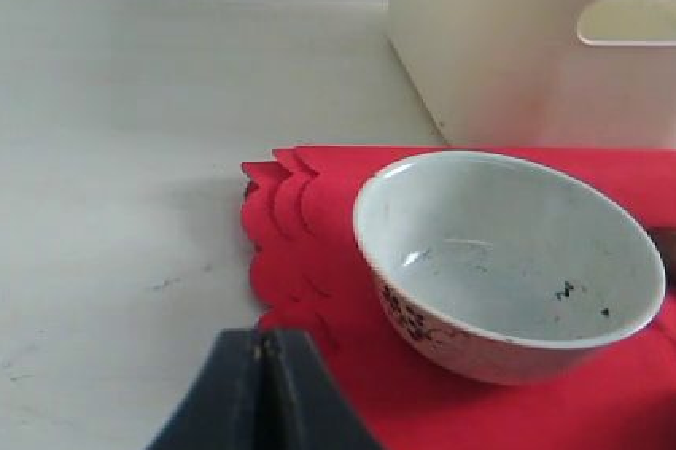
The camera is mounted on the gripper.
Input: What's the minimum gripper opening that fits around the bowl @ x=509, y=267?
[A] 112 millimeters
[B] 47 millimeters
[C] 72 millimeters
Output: A
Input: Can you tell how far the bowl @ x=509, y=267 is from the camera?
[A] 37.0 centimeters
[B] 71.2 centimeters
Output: A
